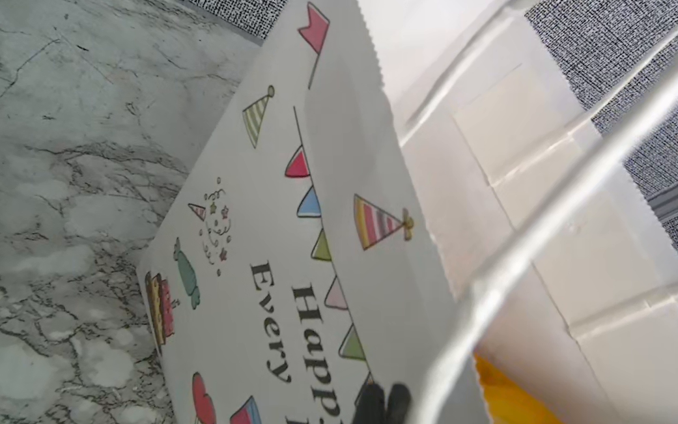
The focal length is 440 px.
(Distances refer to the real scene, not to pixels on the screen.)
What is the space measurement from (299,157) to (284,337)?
66 millimetres

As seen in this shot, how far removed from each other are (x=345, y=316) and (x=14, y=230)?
9.91 inches

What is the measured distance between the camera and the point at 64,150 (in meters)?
0.323

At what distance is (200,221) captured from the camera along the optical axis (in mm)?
222

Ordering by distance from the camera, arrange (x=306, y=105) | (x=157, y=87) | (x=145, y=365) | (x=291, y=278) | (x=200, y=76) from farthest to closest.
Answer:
1. (x=200, y=76)
2. (x=157, y=87)
3. (x=145, y=365)
4. (x=291, y=278)
5. (x=306, y=105)

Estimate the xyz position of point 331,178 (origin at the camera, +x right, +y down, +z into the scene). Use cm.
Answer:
(-0.2, -1.0, 13.7)

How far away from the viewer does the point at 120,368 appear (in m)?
0.291

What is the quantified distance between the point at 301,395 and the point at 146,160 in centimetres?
25.1

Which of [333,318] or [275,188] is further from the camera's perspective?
[275,188]

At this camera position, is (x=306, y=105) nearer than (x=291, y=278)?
Yes

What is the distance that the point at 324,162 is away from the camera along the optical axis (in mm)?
139

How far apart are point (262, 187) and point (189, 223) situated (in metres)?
0.077

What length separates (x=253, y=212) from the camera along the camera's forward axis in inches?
7.14

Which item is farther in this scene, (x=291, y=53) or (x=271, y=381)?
(x=271, y=381)

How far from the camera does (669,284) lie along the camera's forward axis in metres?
0.184

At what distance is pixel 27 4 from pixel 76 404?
0.288 m

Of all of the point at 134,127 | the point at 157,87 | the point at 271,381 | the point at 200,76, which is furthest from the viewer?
the point at 200,76

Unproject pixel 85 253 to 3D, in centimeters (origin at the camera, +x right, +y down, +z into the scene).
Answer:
(-16.5, 2.3, 30.5)

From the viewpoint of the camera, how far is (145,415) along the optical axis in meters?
0.290

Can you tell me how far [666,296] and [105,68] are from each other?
0.410 meters

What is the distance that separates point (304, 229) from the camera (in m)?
0.153

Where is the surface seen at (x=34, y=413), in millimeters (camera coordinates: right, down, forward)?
(-162, 99, 262)

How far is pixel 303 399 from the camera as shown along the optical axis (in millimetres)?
169
